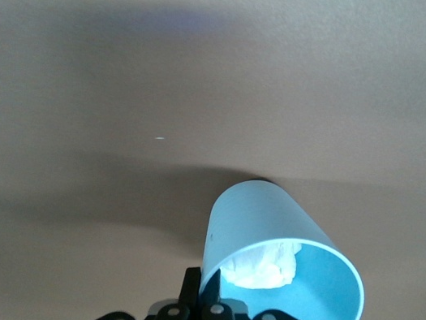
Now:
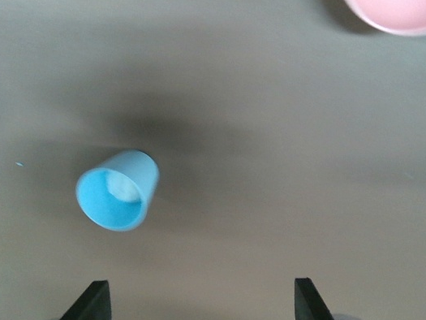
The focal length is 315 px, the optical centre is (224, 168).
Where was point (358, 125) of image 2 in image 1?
[25, 30]
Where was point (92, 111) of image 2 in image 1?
out of view
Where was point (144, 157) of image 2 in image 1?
out of view
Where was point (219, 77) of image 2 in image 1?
out of view
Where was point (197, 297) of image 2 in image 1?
out of view
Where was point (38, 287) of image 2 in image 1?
out of view
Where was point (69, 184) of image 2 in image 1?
out of view
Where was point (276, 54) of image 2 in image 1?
out of view
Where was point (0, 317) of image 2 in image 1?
out of view
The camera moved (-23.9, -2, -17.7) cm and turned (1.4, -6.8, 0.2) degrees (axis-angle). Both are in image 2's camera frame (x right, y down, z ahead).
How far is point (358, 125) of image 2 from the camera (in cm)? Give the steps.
In image 1: (25, 30)
Lens distortion: small
Corrected for the turn = (25, 30) rotated by (-1.4, 6.8, -0.2) degrees = (75, 48)
Disparity in x = 75 - 358 = -283 px
Pixels from centre = 75 - 224 = -149 px
Depth = (focal length × move right - pixels from centre × move ahead) / disparity = (315 × (-23.9) - (-149) × (-17.7)) / (-283) = (-7528.5 - 2637.3) / (-283) = -10165.8 / (-283) = 35.9 cm
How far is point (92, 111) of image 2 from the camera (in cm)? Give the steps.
In image 1: out of view, so can't triangulate
Estimated depth ≈ 38.9 cm
